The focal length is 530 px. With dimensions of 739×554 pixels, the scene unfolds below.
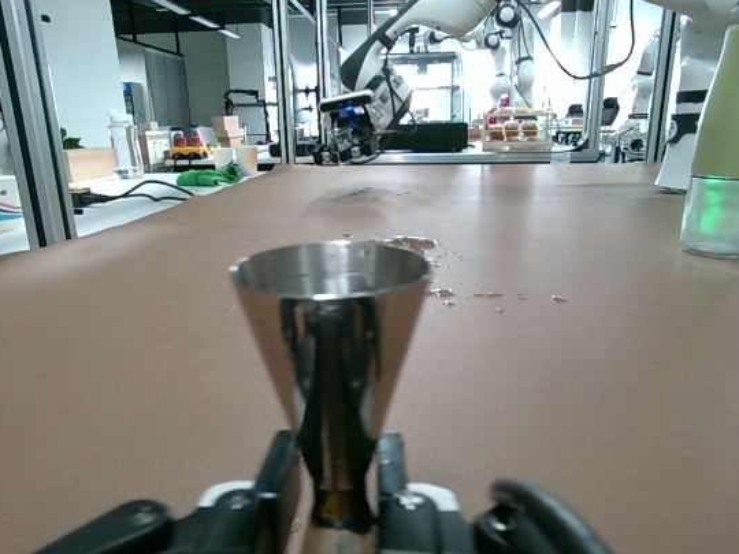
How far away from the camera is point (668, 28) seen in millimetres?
1542

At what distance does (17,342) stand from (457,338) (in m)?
0.32

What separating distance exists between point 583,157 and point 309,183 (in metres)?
1.47

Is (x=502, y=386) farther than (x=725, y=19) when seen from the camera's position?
No

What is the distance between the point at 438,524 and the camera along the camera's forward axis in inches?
4.56

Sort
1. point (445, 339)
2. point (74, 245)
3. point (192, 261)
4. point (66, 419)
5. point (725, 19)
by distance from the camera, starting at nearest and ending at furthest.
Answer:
point (66, 419), point (445, 339), point (192, 261), point (74, 245), point (725, 19)

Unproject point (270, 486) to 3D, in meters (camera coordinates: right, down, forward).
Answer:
(-0.025, 0.054, 0.136)

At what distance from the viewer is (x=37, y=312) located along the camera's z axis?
44.1 centimetres

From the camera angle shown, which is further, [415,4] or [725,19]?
[415,4]

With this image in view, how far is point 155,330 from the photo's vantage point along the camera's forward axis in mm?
400

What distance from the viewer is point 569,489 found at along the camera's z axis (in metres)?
0.22

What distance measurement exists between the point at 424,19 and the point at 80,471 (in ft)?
3.34

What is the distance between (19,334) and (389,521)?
15.31 inches

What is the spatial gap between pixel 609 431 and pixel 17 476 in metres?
0.28

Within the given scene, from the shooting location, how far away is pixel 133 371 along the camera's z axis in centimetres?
33.4

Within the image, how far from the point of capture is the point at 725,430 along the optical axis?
0.26m

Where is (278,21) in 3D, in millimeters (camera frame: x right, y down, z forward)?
(-281, -790, 1631)

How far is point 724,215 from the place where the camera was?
1.826ft

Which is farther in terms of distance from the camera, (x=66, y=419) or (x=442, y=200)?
(x=442, y=200)

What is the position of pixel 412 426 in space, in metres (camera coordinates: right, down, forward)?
(0.022, 0.075, 0.268)

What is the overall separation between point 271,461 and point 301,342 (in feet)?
0.19

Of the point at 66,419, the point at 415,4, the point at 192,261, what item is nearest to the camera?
the point at 66,419

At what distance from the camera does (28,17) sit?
0.56 meters
